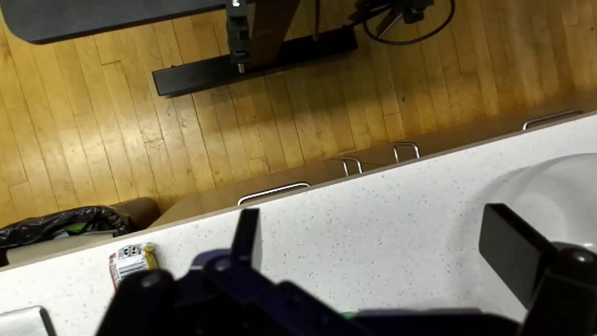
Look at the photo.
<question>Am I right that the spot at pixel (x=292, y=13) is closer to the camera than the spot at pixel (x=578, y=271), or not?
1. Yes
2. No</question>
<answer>2</answer>
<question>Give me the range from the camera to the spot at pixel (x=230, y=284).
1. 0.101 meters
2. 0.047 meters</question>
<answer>1</answer>
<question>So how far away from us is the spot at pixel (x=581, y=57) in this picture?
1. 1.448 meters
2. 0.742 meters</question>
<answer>1</answer>
